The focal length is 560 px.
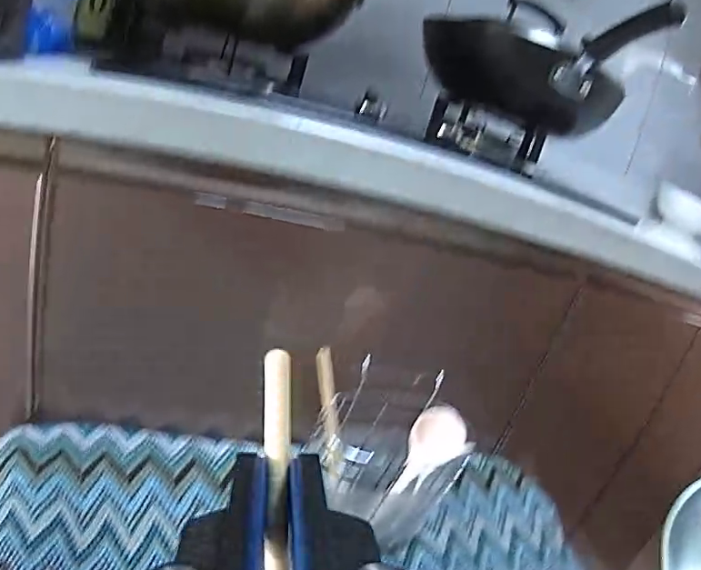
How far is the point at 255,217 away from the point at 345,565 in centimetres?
41.8

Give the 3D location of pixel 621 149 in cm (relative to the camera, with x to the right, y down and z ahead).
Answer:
(67.3, -33.7, 123.6)

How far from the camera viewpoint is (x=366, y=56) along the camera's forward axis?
100.2cm

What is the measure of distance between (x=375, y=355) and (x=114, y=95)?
1.185ft

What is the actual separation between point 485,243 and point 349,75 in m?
0.595

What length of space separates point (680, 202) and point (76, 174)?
4.187ft

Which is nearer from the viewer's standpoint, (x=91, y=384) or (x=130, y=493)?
(x=130, y=493)

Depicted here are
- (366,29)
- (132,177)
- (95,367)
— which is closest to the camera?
(132,177)

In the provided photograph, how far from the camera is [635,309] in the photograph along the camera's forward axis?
2.179 ft

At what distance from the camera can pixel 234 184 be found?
1.508 ft

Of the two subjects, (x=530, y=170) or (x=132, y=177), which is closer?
(x=132, y=177)

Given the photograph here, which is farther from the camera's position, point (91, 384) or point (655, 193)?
point (655, 193)

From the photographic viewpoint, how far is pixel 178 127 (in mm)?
420

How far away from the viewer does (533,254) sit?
1.893 ft

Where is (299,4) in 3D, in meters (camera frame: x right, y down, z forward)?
(-0.050, -0.327, 0.589)

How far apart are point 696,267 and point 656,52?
79.4cm

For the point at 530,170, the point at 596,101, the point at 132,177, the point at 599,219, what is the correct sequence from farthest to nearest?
1. the point at 530,170
2. the point at 596,101
3. the point at 599,219
4. the point at 132,177

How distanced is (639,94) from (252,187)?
3.747 ft

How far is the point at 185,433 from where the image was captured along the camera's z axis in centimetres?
56.5

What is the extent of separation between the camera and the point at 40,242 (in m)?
0.433

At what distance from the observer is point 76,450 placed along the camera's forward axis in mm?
481

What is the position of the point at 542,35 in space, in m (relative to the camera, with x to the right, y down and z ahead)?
(0.250, -0.316, 0.630)

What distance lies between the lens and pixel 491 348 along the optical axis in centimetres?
62.2
